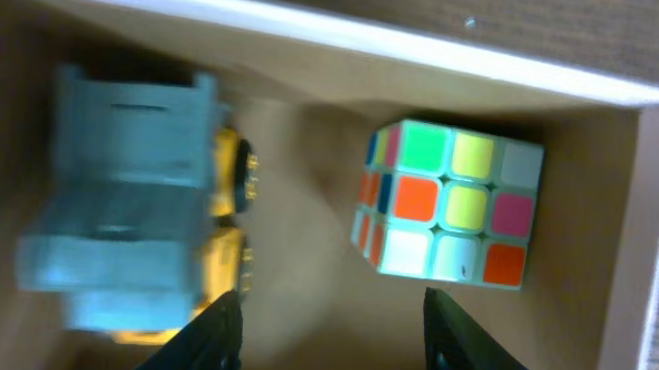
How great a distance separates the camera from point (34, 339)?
0.13m

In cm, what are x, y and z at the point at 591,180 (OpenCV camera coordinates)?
(8.3, -0.1, 11.5)

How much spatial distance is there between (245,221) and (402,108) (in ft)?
0.31

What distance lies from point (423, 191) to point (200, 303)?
0.283 ft

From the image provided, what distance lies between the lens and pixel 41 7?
0.313ft

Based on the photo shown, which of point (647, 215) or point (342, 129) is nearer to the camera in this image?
point (647, 215)

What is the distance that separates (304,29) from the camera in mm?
86

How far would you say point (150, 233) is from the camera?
0.344 ft

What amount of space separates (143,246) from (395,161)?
0.284 feet

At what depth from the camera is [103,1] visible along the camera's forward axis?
0.08 meters

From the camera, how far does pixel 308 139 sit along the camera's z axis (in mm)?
184

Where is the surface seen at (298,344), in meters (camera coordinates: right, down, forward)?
(-0.016, 0.083, 0.189)

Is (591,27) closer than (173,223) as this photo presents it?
No

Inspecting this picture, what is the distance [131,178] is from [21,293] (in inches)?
2.24

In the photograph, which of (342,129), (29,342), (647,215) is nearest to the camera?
(647,215)

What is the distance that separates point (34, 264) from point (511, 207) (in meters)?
0.15

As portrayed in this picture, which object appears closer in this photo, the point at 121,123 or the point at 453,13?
the point at 121,123

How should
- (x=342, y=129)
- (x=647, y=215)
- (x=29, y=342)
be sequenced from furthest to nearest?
(x=342, y=129)
(x=29, y=342)
(x=647, y=215)

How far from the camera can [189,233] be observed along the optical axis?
0.11 m

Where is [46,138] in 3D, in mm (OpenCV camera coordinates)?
(-95, -16, 119)

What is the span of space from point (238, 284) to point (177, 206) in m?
0.06

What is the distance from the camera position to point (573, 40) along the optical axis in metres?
0.20

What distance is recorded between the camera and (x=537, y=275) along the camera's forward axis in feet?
0.45
